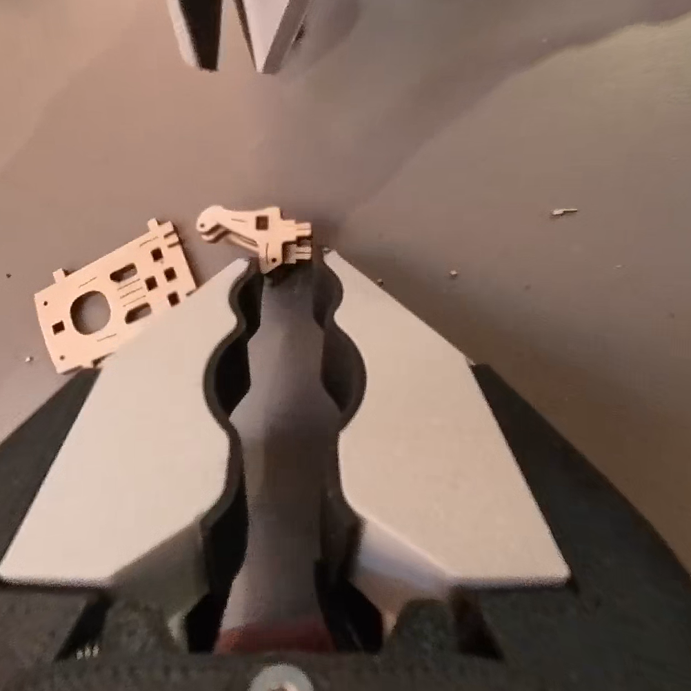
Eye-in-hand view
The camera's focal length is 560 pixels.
Would you say the spot at pixel (112, 599) or the spot at pixel (254, 517) is farther from the camera?
Answer: the spot at pixel (254, 517)
what is distance of the spot at pixel (137, 345) to the camera
Answer: 9.6 cm
In the actual world, the spot at pixel (112, 599) is how far from the spot at pixel (389, 287)?
Answer: 10.9 cm
What's the range from the camera to the spot at pixel (613, 443)?
Answer: 14.2 cm
